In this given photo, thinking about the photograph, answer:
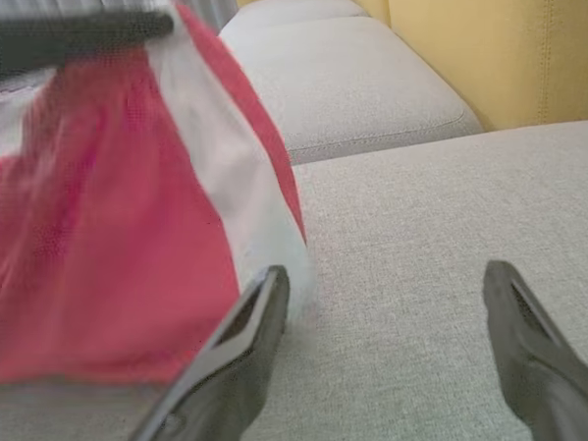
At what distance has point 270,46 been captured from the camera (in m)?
1.152

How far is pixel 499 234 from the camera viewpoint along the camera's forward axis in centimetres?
29.0

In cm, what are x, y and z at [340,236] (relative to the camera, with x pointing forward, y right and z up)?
(32.4, 3.1, -1.1)

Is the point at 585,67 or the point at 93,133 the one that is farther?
the point at 585,67

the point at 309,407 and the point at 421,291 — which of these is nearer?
the point at 309,407

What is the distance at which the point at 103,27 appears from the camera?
0.655ft

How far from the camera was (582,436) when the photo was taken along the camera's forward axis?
2.33 inches

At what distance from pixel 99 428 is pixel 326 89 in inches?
24.20

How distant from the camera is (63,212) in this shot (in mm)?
231

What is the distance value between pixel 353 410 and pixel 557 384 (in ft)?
0.498

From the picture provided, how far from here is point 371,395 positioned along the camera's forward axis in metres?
0.210

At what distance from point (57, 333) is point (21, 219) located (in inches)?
2.10

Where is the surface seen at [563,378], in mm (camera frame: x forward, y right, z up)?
(66, 40, -24)

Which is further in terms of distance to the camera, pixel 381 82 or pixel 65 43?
pixel 381 82

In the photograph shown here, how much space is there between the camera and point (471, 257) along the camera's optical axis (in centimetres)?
27.4

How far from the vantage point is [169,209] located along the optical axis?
225 millimetres

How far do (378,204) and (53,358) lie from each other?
22.0 centimetres

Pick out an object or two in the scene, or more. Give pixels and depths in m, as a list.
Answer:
- garment [84, 241]: 0.229 m
